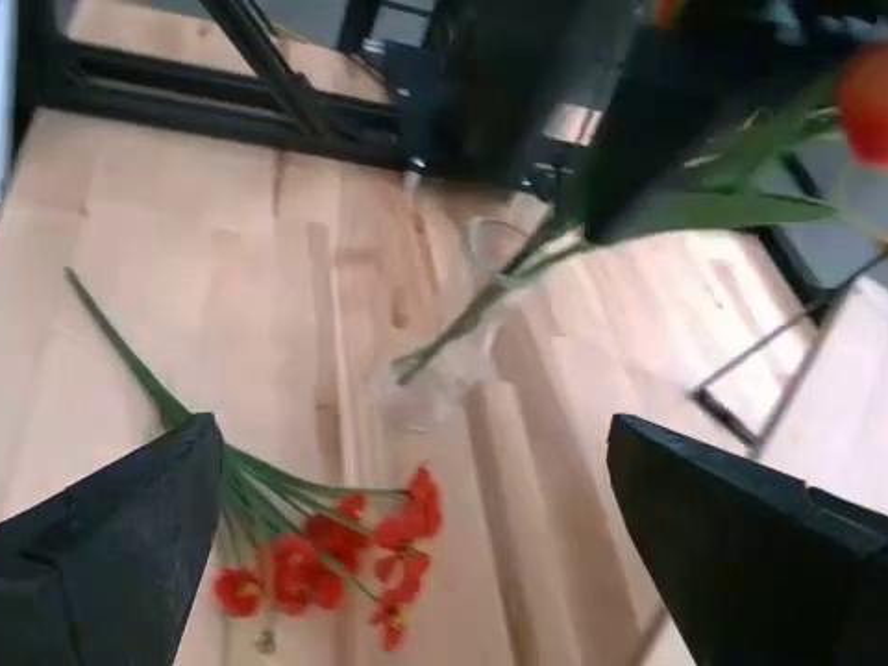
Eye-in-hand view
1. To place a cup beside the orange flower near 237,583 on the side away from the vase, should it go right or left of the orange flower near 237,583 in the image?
Left.
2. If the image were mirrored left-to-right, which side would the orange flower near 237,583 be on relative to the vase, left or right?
Right.
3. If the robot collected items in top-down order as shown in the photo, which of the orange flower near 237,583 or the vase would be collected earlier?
The vase.
